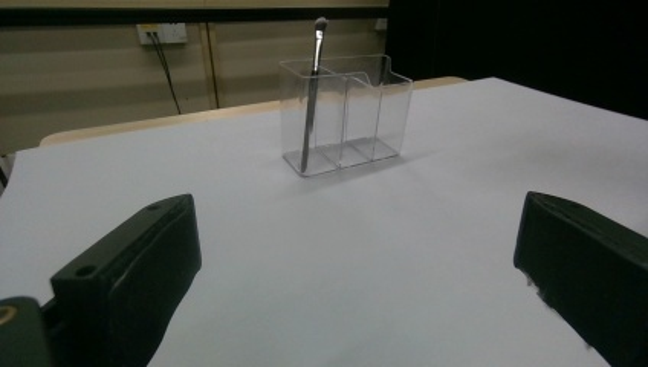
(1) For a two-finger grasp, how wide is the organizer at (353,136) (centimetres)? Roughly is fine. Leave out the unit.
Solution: 13
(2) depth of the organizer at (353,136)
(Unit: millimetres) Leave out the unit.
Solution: 334
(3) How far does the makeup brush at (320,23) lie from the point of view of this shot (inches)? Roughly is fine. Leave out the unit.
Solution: 13
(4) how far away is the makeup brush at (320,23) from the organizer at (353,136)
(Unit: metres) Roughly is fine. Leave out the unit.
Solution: 0.12
